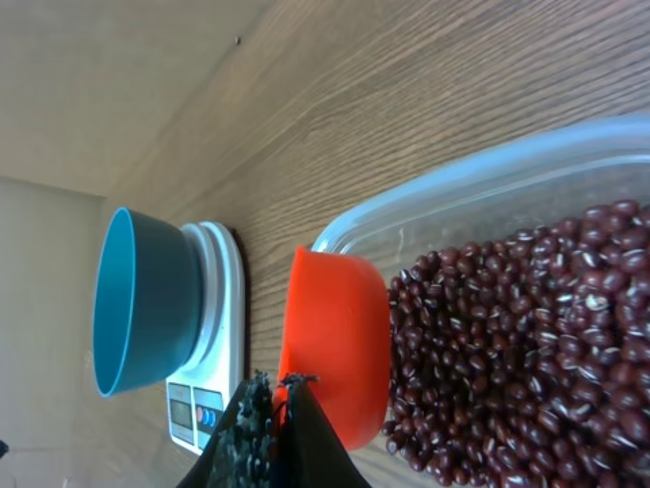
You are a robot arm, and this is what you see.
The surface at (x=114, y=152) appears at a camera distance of 0.79m.
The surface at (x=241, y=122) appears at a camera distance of 0.45m.
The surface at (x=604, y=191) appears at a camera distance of 0.13m.
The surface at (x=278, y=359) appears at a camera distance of 0.34m.
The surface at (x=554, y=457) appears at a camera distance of 0.14m.
